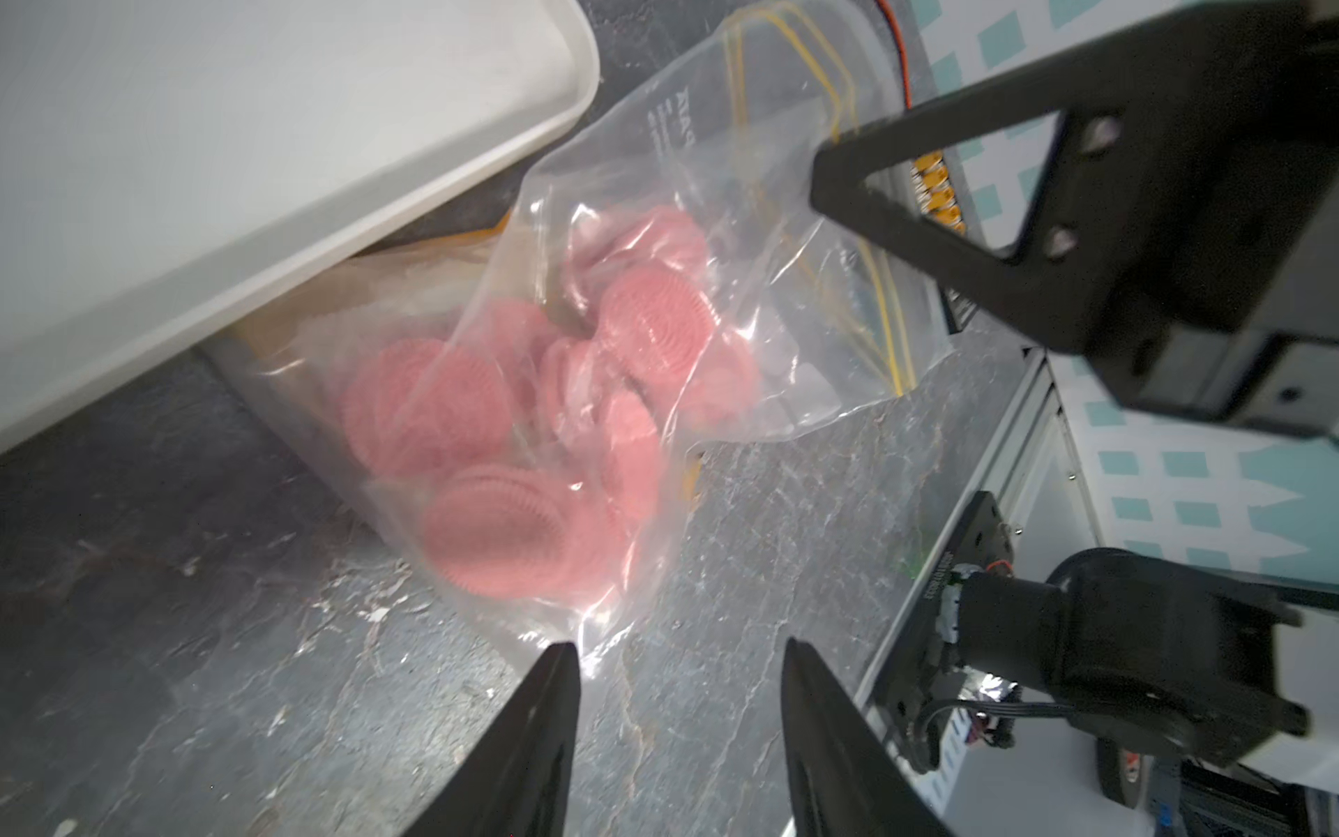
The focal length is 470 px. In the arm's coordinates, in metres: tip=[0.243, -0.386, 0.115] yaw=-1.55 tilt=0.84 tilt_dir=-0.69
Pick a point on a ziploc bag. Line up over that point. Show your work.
Ziploc bag: pixel (676, 315)
Going straight down, the gripper lands at: (550, 599)
Error right in the picture ≈ 0.035 m
Error up in the picture ≈ 0.089 m
Picture right, in the arm's axes = (cos(yaw), sin(yaw)) = (cos(-1.55), sin(-1.55)) = (0.021, -1.000)
Picture up, in the arm's axes = (-sin(yaw), cos(yaw)) = (1.000, 0.021)
Move = error right * picture right + error up * picture up = 0.035 * (0.021, -1.000) + 0.089 * (1.000, 0.021) = (0.090, -0.033) m
Target = tip + move = (0.243, -0.386) + (0.090, -0.033) = (0.333, -0.419) m
Length of the move = sqrt(0.090^2 + (-0.033)^2) = 0.096 m
Lined up to begin with (within 0.02 m)? 0.096 >= 0.02, so no
